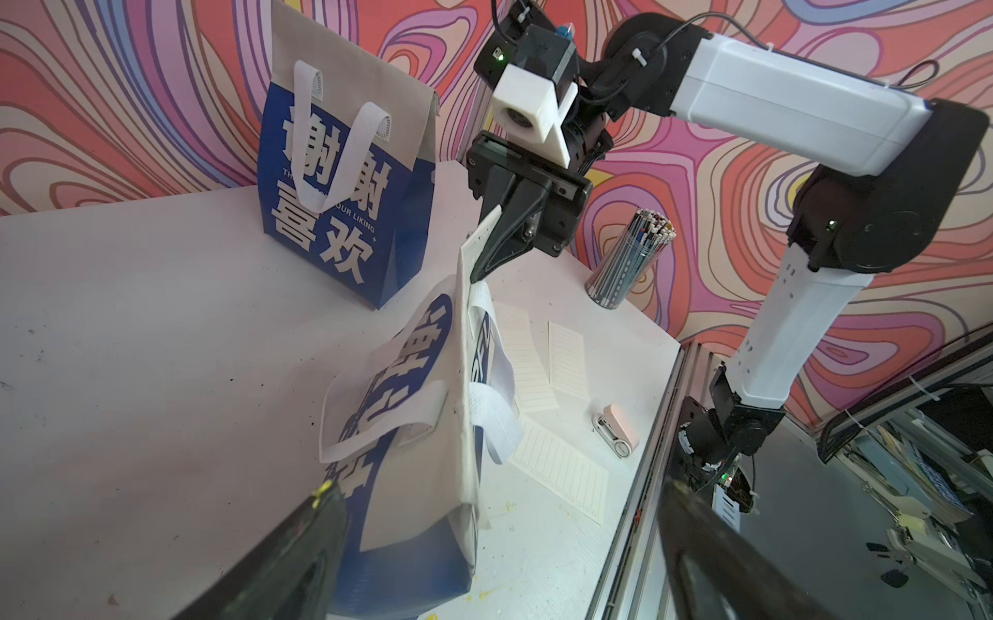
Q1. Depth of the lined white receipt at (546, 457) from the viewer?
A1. ~0.442m

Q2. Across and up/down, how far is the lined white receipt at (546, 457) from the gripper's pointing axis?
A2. right 0.061m, then down 0.274m

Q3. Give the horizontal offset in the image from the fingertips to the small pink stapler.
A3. right 0.162m

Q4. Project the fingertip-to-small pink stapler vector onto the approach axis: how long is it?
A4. ~0.307m

